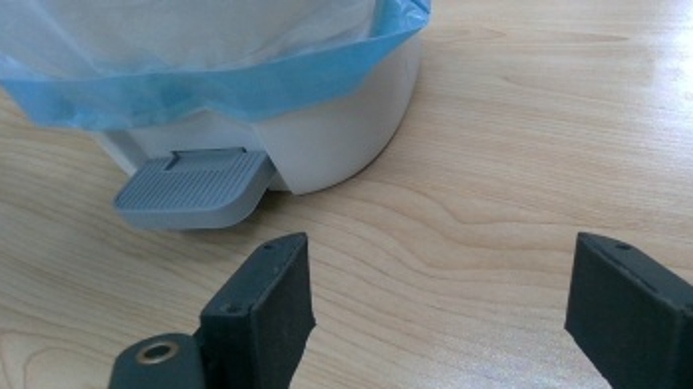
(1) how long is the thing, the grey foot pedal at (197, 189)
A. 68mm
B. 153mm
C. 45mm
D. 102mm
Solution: A
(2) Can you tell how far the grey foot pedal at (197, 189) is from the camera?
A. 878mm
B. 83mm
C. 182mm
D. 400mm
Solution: C
